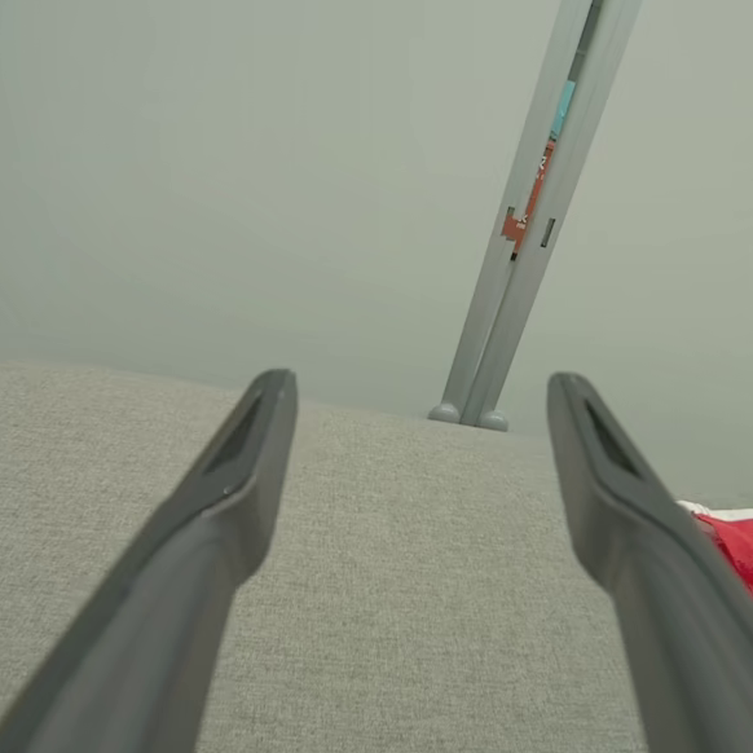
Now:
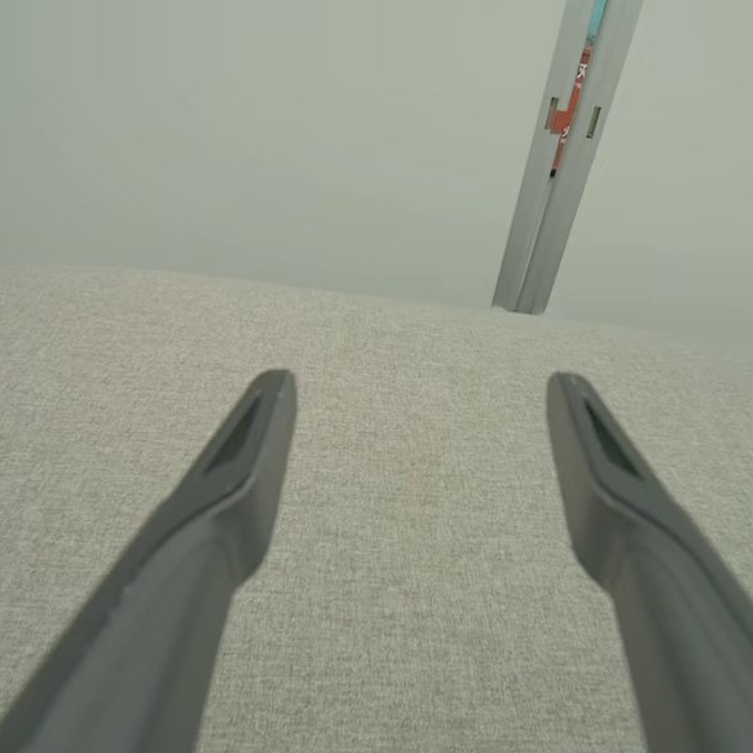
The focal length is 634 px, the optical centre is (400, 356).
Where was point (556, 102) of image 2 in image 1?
[513, 211]
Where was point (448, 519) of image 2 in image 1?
[382, 695]
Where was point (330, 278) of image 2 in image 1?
[279, 365]
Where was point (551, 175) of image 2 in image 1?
[504, 284]
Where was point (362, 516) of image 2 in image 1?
[289, 693]
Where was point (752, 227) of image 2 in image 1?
[695, 335]
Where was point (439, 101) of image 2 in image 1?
[397, 200]
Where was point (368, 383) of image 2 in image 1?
[306, 518]
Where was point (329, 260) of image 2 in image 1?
[278, 347]
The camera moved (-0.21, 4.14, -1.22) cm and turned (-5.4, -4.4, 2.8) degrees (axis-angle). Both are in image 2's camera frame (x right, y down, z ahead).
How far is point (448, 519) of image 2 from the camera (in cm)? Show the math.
Same point in image 1: (382, 695)
Lens distortion: small
Without the rotation = (382, 695) rotated by (5.4, 4.4, -2.8) degrees = (445, 621)
Parallax in y = 621 - 519 = 102 px
Pixels from centre = 621 - 356 = 265 px
Depth = (focal length × move down - pixels from centre × move ahead) / parallax = (634 × 4.14 - 265 × (-1.22)) / 102 = (2624.76 - (-323.3)) / 102 = 2948.06 / 102 = 28.9 cm
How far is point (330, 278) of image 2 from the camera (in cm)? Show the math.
Same point in image 1: (279, 365)
Lens distortion: small
Without the rotation = (279, 365) rotated by (5.4, 4.4, -2.8) degrees = (328, 310)
Parallax in y = 310 - 278 = 32 px
Pixels from centre = 310 - 356 = -46 px
Depth = (focal length × move down - pixels from centre × move ahead) / parallax = (634 × 4.14 - (-46) × (-1.22)) / 32 = (2624.76 - 56.12) / 32 = 2568.64 / 32 = 80.3 cm
